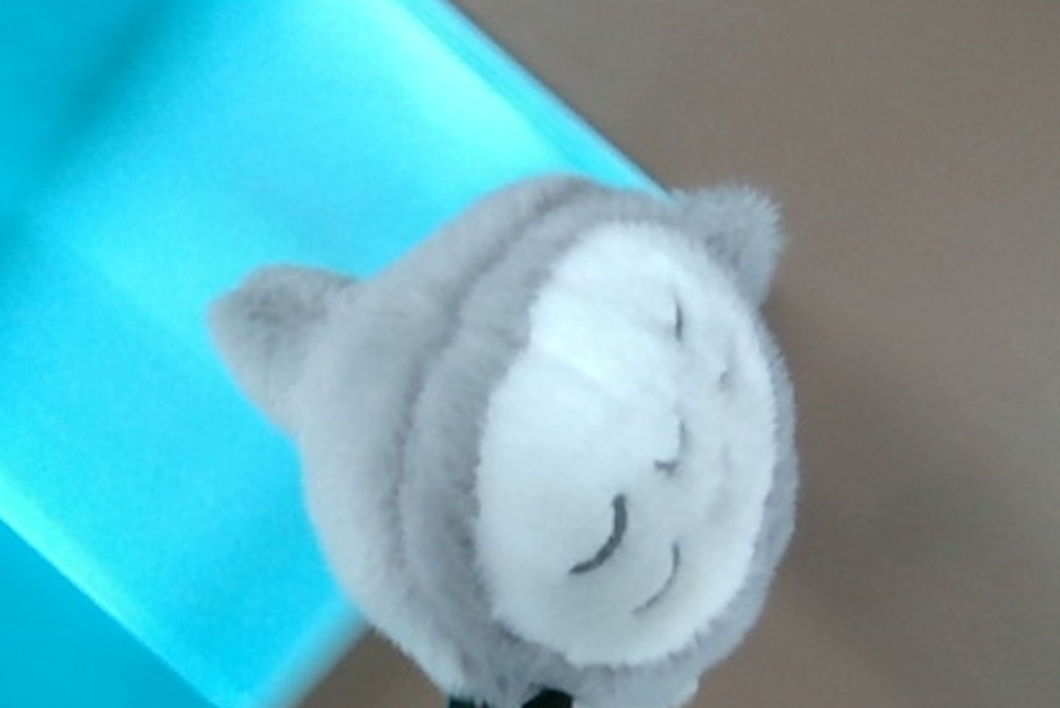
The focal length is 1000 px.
Operator: open gripper how much for the plush toy? I need it in centimetres. Reply in plain English.
Robot: Best guess: 6.8 cm.
